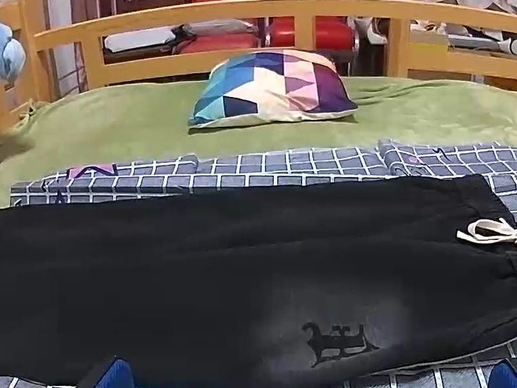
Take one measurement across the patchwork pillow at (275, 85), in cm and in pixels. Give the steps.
Real size ≈ 31.7 cm
Endpoints: (203, 91), (341, 80)
Apparent size = √((341 − 203)² + (91 − 80)²) = 138 px
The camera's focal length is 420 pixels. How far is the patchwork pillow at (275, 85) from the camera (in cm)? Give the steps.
Distance = focal length × real size ÷ apparent size = 420 × 31.7 ÷ 138 = 96.5 cm
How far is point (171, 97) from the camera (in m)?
1.030
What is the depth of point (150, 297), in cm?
41.6
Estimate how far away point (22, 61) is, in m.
0.692
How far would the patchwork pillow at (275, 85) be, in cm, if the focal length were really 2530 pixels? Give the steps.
Distance = focal length × real size ÷ apparent size = 2530 × 31.7 ÷ 138 = 581.2 cm
